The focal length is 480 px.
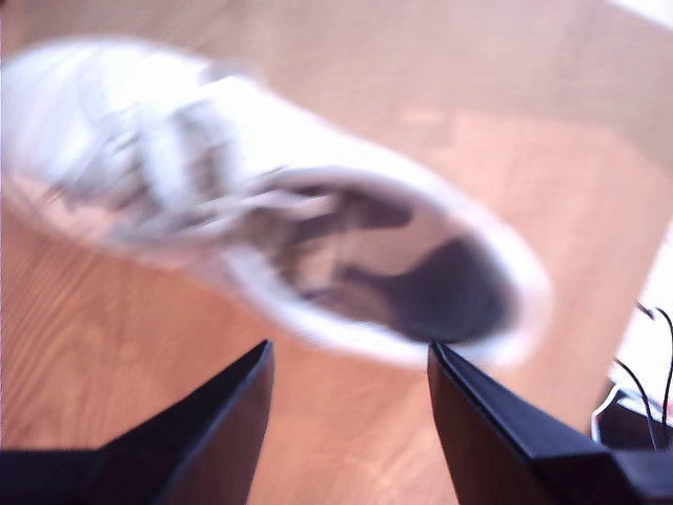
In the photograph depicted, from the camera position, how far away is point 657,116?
0.28 metres

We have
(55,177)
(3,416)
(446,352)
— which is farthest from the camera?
(3,416)

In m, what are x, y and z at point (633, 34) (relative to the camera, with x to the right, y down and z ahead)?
(0.168, -0.126, 0.276)

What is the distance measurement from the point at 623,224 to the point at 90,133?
0.28m

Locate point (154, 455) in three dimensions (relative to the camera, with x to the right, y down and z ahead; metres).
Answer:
(-0.029, 0.031, 0.073)

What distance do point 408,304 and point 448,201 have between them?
0.207ft

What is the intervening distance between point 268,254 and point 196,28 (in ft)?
0.42

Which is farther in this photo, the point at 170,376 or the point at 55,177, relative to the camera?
the point at 170,376

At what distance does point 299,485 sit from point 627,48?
0.31 metres

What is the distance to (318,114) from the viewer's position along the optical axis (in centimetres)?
26.5

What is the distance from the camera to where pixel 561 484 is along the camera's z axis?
0.07 meters

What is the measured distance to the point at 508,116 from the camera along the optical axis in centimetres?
27.3

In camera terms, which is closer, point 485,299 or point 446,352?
point 446,352

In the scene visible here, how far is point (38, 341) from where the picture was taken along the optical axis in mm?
262

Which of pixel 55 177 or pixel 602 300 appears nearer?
pixel 55 177

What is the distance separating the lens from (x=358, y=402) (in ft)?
0.89

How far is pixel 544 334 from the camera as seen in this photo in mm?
278

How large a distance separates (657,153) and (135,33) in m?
0.30

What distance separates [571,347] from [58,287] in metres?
0.29

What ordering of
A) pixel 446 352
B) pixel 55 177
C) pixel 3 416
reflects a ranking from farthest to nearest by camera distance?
pixel 3 416 > pixel 55 177 > pixel 446 352

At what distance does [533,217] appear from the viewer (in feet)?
0.90

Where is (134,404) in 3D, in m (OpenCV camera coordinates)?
(-0.115, 0.084, 0.265)

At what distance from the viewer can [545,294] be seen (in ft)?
0.91
